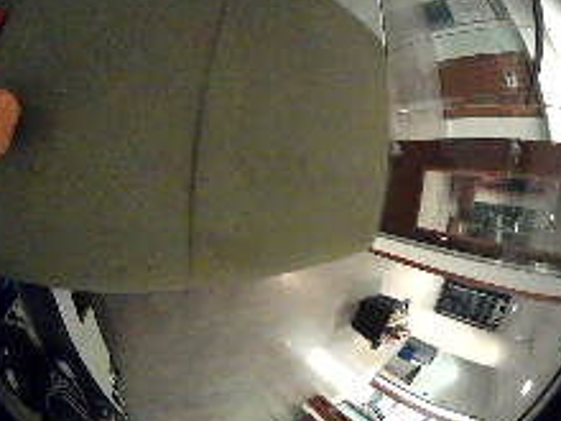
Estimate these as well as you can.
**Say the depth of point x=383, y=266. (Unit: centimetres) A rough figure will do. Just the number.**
174

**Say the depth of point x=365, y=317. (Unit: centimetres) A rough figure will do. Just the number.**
154

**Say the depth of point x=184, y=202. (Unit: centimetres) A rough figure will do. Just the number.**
26

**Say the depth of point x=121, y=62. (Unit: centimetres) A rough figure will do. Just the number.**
16

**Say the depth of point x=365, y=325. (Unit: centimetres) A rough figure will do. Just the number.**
150

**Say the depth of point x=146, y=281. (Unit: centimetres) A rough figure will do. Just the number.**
25

